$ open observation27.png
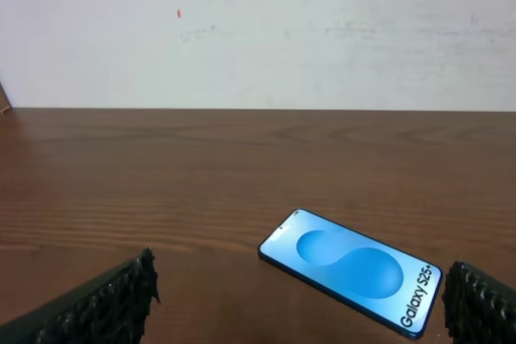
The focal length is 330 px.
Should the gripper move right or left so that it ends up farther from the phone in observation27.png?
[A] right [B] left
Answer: B
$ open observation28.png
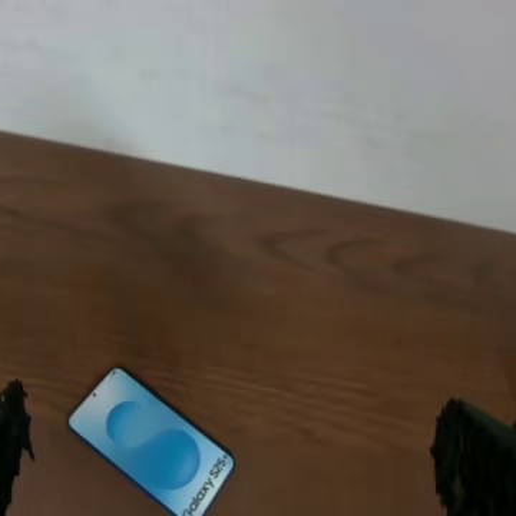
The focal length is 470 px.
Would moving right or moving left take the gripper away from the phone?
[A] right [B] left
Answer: A
